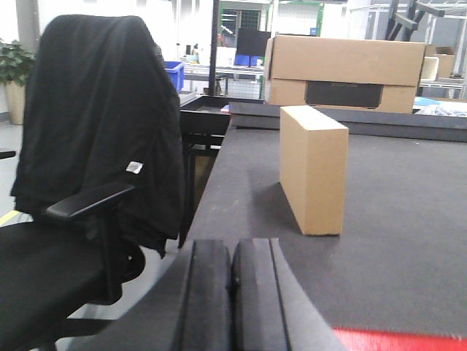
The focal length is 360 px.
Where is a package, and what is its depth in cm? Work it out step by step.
Location: (323, 72)
Opposite edges: (266, 69), (418, 78)
Size in pixels = sqrt((418 - 266)**2 + (78 - 69)**2) = 152 px
True size ~ 44.9 cm
Depth = focal length * true size / size in pixels = 360 * 44.9 / 152 = 106.3 cm
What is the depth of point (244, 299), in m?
0.08
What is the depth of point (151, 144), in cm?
98.6
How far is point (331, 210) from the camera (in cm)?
45.2
